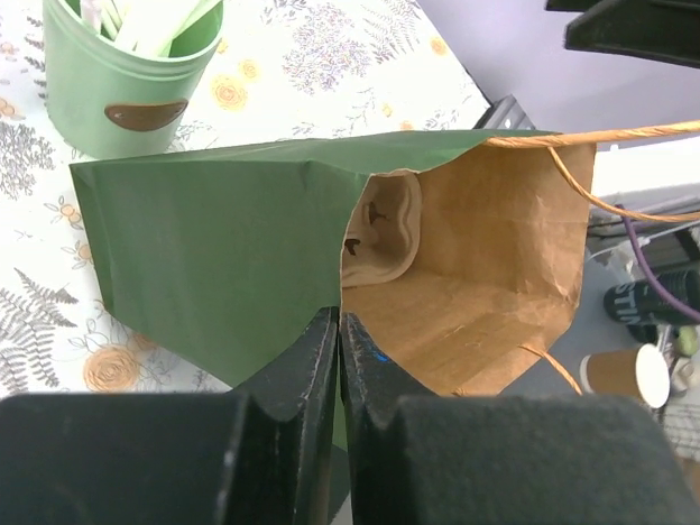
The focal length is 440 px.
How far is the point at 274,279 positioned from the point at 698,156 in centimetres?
47.6

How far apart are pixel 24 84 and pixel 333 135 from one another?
29.8 centimetres

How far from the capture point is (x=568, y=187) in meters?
0.273

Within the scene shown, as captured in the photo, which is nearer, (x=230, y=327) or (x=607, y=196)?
(x=230, y=327)

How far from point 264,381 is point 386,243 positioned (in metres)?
0.268

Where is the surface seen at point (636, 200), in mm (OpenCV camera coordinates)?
(303, -66, 466)

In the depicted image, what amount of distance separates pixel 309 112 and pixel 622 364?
565 mm

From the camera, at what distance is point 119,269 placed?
0.293 m

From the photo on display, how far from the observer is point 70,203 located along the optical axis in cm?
35.2

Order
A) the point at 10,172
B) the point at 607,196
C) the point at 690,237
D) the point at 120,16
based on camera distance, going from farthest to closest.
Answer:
1. the point at 690,237
2. the point at 607,196
3. the point at 10,172
4. the point at 120,16

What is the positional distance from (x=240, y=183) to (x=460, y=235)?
195mm

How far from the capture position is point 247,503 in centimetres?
3.2

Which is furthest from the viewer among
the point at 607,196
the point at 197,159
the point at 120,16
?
the point at 607,196

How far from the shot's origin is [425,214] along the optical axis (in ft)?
1.119

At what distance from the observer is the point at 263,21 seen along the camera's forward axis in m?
0.496

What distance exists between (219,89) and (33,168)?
189mm

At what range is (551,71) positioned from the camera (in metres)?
0.676

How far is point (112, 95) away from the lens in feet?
0.939

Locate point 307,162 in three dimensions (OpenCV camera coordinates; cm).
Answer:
(-1.3, -3.1, 13.7)

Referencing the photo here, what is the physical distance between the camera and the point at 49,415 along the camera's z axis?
3.2cm

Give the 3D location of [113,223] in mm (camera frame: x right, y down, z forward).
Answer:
(-151, -25, 277)

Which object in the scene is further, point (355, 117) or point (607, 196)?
point (355, 117)
